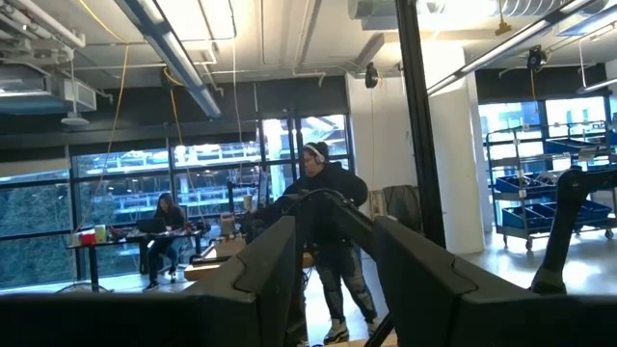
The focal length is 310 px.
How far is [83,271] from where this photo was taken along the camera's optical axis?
3.87 meters

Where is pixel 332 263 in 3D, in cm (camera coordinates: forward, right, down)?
(220.3, 15.2, 61.5)

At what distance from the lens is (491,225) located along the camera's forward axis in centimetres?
424.3

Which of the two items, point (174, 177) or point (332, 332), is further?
point (174, 177)

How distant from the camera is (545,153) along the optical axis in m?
4.33

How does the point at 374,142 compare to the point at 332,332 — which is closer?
the point at 332,332

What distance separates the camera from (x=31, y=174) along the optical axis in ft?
13.59

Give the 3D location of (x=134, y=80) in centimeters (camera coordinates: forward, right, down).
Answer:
(416.2, -236.5, -128.9)

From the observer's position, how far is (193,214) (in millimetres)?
4261

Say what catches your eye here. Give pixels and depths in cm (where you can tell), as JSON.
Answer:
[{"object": "standing person", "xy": [331, 178]}, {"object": "seated person", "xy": [169, 214], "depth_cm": 394.5}]

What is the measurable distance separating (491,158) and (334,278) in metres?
3.37

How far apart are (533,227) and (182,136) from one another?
473.0cm

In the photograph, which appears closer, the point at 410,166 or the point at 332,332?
the point at 332,332

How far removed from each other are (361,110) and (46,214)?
4.47m

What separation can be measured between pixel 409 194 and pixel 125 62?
3756 mm

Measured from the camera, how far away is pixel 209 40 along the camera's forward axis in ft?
11.38

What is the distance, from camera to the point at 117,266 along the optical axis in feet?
12.75

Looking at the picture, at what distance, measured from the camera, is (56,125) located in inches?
164.24
